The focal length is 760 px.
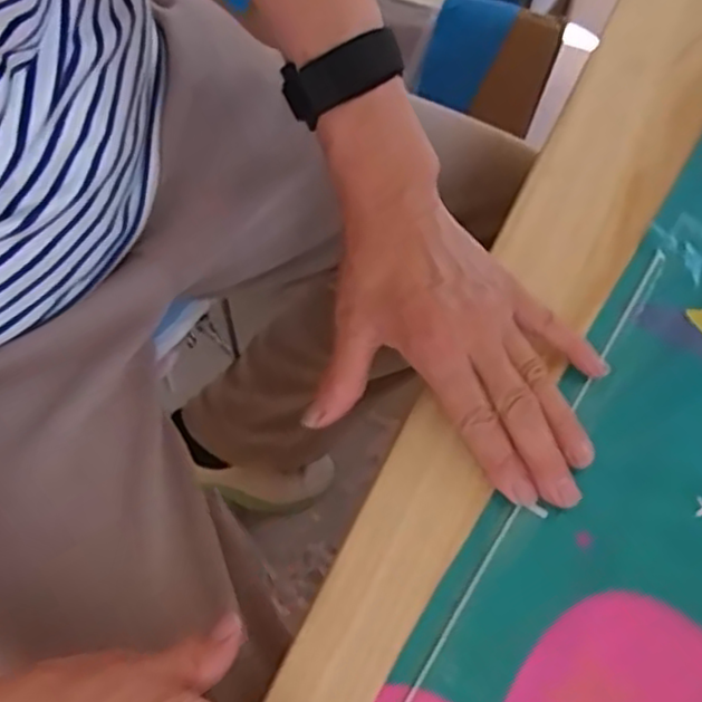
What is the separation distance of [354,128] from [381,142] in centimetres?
1.5

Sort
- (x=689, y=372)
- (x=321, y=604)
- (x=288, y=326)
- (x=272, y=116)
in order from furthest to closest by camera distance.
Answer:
1. (x=288, y=326)
2. (x=272, y=116)
3. (x=689, y=372)
4. (x=321, y=604)

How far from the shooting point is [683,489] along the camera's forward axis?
0.40 m

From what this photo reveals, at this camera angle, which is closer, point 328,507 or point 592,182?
point 592,182

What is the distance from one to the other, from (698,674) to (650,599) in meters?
0.04

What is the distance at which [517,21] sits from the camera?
772 millimetres

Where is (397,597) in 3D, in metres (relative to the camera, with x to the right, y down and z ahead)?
(0.023, 0.121, 0.372)

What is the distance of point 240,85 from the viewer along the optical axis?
47.2 centimetres

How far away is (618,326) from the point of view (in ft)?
1.46

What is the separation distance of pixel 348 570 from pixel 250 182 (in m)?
0.24

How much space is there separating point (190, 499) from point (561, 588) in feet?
0.66

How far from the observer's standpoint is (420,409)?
41.2 centimetres

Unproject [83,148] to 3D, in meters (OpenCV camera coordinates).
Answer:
(-0.126, -0.095, 0.353)

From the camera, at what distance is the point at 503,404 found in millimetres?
391

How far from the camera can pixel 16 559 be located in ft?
1.17

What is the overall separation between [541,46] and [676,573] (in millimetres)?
569

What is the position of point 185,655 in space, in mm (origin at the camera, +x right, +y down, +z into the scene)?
(-75, 139, 339)

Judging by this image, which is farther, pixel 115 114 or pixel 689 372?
pixel 689 372

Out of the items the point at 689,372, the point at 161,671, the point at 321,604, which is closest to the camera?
the point at 161,671

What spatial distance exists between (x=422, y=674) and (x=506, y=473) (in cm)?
10.6

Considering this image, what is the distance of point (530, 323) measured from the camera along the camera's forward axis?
1.375 feet

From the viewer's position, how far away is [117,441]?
0.41 m

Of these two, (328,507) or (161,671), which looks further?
(328,507)
